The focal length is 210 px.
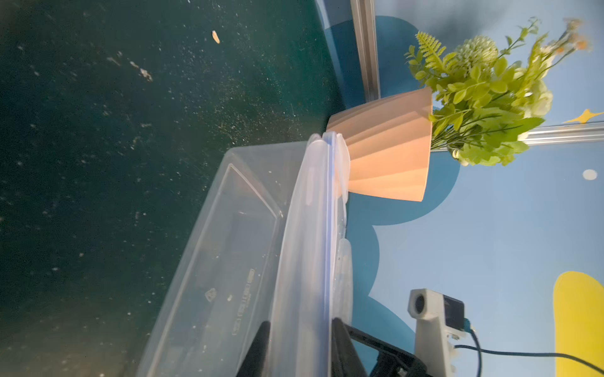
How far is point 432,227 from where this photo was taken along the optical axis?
2.006 feet

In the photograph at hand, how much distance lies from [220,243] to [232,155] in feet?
0.24

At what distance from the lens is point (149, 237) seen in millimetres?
129

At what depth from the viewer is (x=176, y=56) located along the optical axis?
13.7 centimetres

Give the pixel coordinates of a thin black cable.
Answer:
(509, 353)

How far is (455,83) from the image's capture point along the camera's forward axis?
1.009 ft

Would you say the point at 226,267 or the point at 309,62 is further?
the point at 309,62

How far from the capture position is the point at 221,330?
190mm

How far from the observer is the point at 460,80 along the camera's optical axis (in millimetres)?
318

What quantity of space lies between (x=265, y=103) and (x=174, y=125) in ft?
0.37

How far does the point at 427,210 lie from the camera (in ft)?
2.05

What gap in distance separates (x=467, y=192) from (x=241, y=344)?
0.68 meters

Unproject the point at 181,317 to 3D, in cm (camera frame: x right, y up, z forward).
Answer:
(-8.4, -7.5, 15.2)

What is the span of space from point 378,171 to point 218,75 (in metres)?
0.30

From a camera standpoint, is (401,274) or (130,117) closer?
(130,117)

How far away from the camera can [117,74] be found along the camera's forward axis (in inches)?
4.30

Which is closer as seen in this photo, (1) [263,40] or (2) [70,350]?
(2) [70,350]

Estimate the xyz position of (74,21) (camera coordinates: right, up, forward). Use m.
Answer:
(-0.099, 0.077, 0.094)
